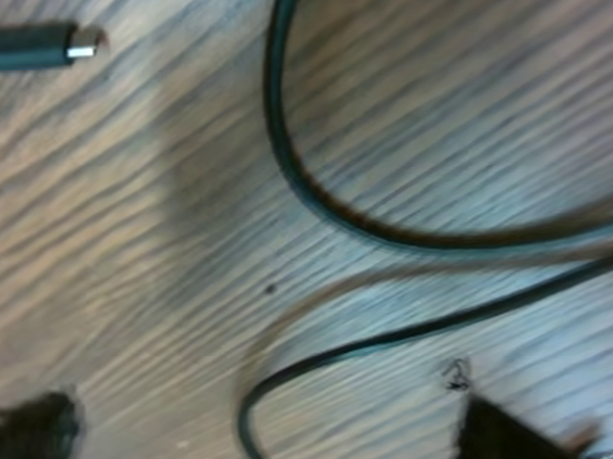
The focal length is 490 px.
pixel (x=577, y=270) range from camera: 16 cm
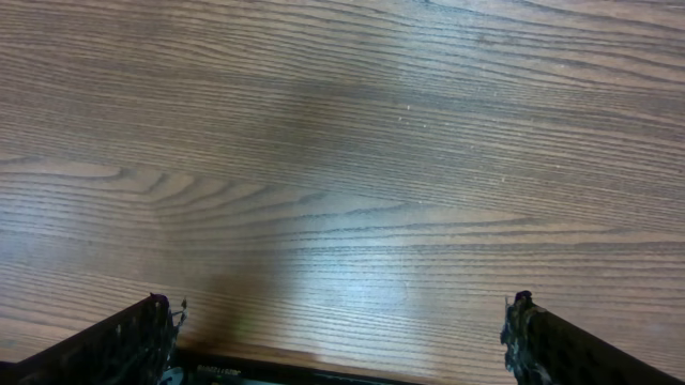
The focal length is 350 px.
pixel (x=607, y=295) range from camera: 31 cm
